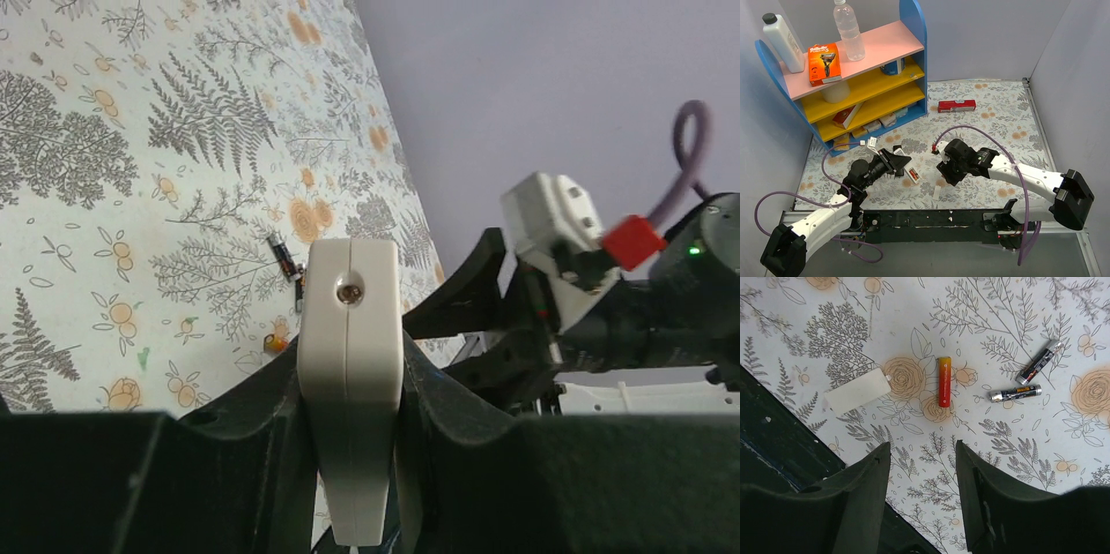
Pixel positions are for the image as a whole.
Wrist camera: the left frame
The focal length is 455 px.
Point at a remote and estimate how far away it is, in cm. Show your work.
Location: (349, 346)
Edge pixels: (300, 392), (399, 392)
Apparent size = 399 - 300 = 99 px
Physical size: about 1.8 cm
Depth = focal length * physical size / apparent size = 455 * 1.8 / 99 = 8.3 cm
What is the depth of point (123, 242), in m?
0.256
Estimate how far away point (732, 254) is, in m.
0.203
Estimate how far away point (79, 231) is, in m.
0.234
